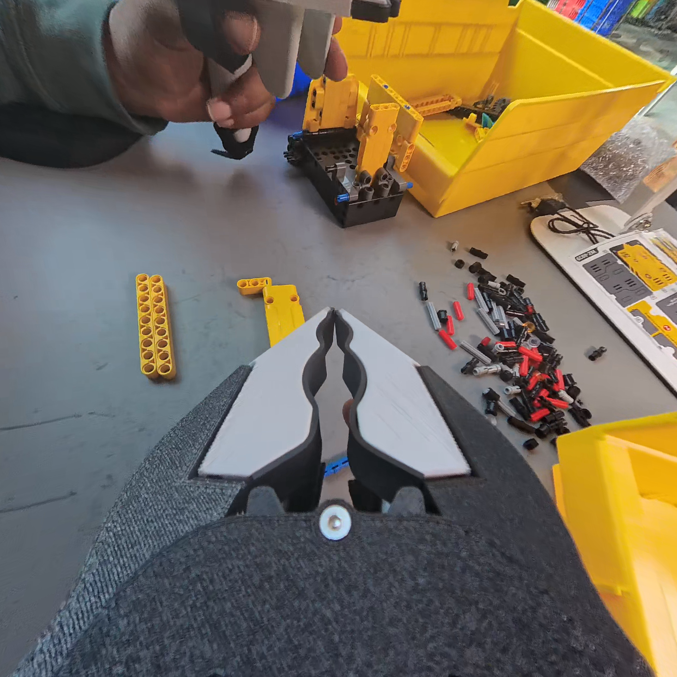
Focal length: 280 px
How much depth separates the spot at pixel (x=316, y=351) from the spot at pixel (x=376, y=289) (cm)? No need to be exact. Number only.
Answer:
12
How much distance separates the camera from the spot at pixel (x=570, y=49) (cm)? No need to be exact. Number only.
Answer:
34
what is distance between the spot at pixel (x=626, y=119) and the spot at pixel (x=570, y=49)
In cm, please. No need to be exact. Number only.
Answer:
12
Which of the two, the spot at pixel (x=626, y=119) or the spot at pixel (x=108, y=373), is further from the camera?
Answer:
spot at pixel (x=626, y=119)
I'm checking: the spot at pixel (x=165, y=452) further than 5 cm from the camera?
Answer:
yep
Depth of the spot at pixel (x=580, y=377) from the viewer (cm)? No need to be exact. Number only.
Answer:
22
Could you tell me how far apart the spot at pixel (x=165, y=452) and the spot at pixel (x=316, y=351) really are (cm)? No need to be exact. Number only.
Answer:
5
